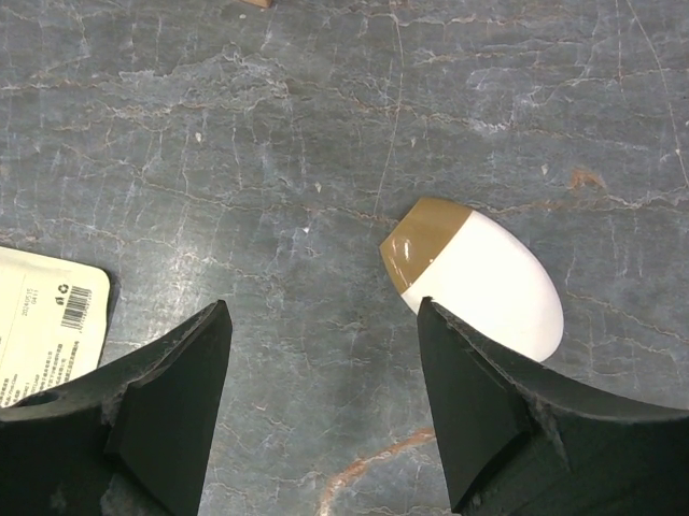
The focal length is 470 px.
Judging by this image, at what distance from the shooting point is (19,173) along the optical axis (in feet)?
0.832

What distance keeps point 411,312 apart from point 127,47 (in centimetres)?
21.9

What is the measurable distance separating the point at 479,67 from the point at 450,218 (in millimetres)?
95

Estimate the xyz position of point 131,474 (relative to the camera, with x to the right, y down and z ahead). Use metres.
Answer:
(-0.035, 0.035, 0.074)

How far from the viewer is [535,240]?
0.252 m

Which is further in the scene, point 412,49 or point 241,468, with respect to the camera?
point 412,49

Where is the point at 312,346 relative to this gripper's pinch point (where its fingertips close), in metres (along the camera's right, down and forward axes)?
(-0.010, 0.030, 0.097)

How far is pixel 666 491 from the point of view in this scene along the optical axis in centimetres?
4.7

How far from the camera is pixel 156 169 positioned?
254 mm

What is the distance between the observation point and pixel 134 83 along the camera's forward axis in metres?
0.259

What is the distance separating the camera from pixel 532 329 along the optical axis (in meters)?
0.228

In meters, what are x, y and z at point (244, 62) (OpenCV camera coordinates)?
(-0.056, -0.110, 0.260)

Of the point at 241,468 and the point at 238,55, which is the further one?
the point at 238,55

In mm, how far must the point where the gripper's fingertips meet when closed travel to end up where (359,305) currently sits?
100

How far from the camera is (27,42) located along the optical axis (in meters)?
0.261

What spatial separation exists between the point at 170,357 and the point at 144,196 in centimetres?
18.3

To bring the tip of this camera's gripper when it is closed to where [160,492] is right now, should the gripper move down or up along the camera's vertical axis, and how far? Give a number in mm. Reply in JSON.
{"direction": "down", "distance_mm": 27}

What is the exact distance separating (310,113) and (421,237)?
0.094 m

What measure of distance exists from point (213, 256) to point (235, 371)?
63mm

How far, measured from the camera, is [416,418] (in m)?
0.243

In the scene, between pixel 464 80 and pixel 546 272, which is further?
pixel 464 80

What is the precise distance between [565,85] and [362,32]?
0.116 meters

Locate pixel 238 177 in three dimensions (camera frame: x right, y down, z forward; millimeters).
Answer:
(-58, -44, 254)

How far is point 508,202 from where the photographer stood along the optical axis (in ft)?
0.832

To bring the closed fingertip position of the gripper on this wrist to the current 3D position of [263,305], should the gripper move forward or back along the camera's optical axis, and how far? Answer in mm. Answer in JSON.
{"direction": "forward", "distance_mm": 98}
